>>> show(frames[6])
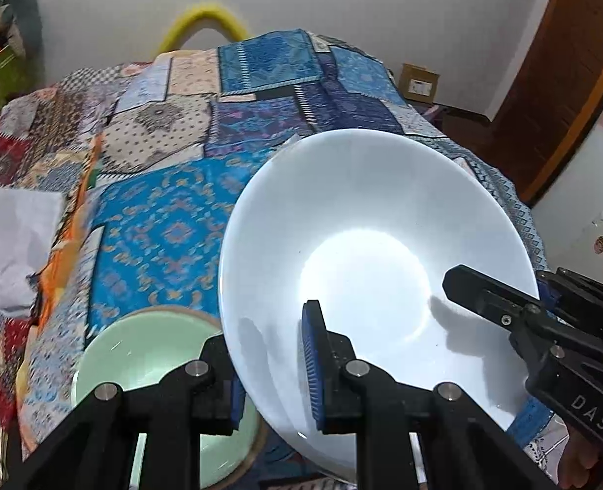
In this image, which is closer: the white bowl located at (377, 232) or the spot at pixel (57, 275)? The white bowl located at (377, 232).
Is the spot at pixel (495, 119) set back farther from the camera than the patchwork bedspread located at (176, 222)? Yes.
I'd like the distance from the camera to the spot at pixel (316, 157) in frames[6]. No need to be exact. Approximately 13 centimetres.
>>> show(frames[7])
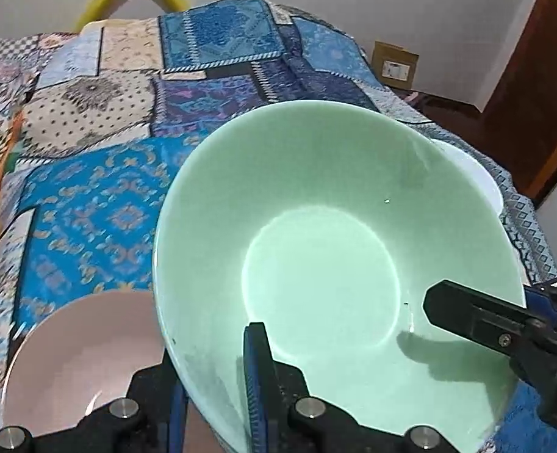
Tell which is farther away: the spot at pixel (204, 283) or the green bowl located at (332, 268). The green bowl located at (332, 268).
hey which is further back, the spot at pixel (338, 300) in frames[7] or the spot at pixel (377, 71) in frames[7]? The spot at pixel (377, 71) in frames[7].
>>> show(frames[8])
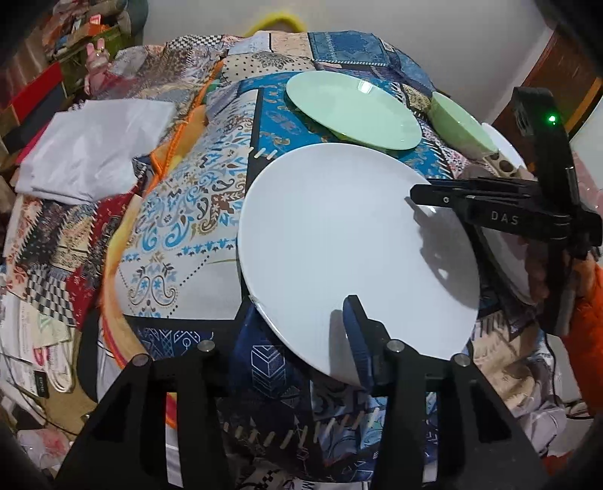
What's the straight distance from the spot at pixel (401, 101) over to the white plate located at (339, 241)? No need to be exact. Approximately 31 centimetres.
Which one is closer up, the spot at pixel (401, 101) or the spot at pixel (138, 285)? The spot at pixel (138, 285).
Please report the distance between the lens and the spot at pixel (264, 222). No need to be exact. Approximately 14 centimetres.
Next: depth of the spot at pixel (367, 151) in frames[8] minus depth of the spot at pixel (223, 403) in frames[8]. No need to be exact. Approximately 8 centimetres.
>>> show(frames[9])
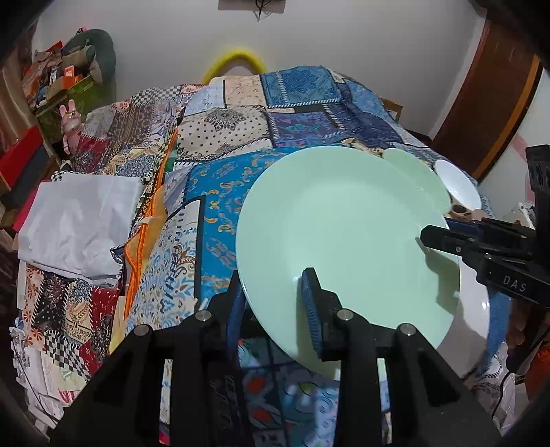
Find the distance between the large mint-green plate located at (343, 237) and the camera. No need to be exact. Approximately 15 centimetres.
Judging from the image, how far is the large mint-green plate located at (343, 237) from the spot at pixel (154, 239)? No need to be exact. Approximately 29 centimetres.
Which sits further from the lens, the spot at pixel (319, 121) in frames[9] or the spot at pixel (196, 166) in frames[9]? The spot at pixel (319, 121) in frames[9].
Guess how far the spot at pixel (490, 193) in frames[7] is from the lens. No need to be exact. Approximately 45 centimetres.
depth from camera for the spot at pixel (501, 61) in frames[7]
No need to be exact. Approximately 193 centimetres.
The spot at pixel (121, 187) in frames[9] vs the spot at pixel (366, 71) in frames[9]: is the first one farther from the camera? No.
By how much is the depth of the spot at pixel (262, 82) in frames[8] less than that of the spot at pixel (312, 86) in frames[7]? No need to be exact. 39 centimetres.
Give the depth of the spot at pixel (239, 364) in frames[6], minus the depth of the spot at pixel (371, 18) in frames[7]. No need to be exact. -154 centimetres.
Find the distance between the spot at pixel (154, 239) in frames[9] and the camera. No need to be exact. Approximately 30 centimetres.
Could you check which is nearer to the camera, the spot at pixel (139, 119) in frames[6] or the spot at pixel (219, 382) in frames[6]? The spot at pixel (219, 382) in frames[6].
